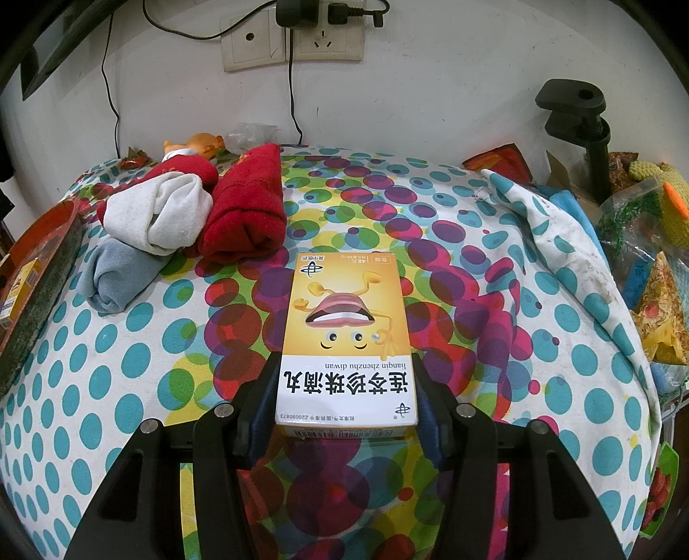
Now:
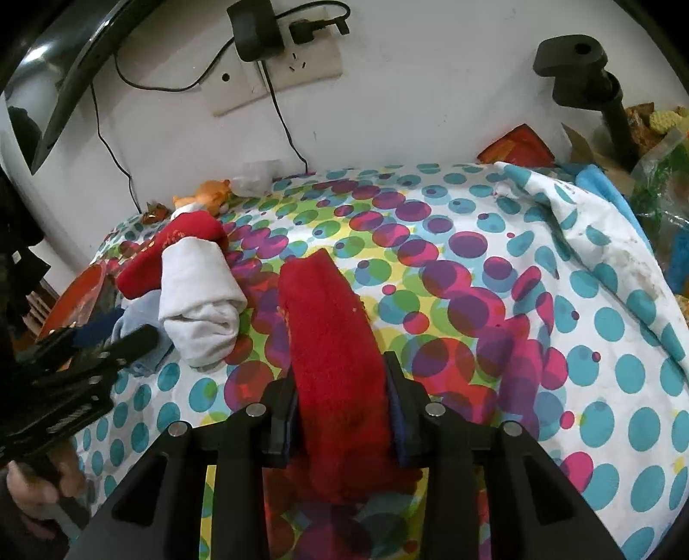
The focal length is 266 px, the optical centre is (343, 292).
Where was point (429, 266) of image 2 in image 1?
[414, 242]
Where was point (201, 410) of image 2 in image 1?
[176, 351]
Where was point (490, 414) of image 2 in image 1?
[469, 371]
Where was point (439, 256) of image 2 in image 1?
[423, 236]
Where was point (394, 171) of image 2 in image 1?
[385, 159]
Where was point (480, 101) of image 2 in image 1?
[478, 115]
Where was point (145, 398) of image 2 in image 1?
[110, 339]
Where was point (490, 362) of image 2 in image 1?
[467, 328]
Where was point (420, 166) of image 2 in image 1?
[409, 160]
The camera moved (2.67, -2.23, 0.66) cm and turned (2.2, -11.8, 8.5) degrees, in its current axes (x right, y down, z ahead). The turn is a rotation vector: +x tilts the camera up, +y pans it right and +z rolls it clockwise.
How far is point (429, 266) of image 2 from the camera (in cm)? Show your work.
In image 1: (414, 242)
Lens distortion: small
With the camera's turn undone = (414, 242) rotated by (-2.2, 11.8, -8.5) degrees = (468, 234)
Disparity in x = 468 - 429 = 39 px
Pixels from centre = 468 - 343 = 125 px
Depth = (focal length · move right - pixels from centre · move ahead) / disparity = (266 · 2.67 - 125 · 0.66) / 39 = (710.22 - 82.5) / 39 = 627.72 / 39 = 16.1 cm
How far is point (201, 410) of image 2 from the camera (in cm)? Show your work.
In image 1: (176, 351)
Lens distortion: too large to triangulate
Depth ≈ 13.7 cm
